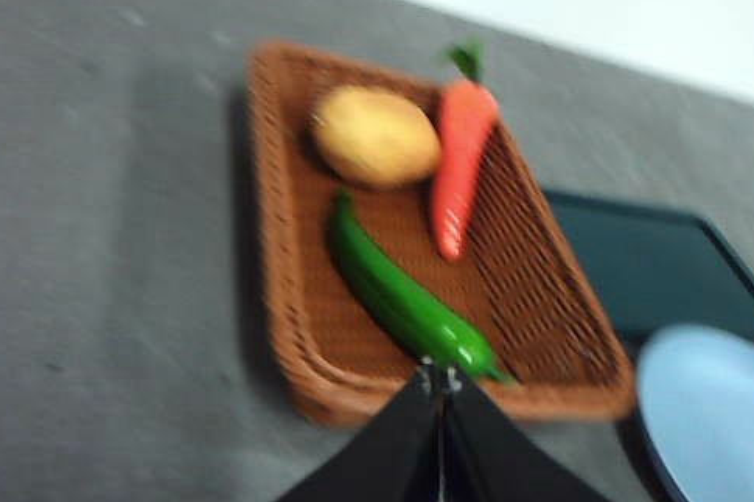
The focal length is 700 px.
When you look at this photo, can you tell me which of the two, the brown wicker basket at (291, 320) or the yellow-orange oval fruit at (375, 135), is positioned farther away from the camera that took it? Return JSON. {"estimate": "yellow-orange oval fruit"}
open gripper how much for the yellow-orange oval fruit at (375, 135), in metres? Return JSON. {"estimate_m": 0.084}
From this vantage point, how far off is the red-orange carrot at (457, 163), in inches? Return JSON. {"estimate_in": 18.7}
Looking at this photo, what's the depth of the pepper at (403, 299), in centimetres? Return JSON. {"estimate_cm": 37.9}
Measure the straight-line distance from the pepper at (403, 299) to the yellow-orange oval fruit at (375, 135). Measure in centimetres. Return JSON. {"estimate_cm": 11.7}
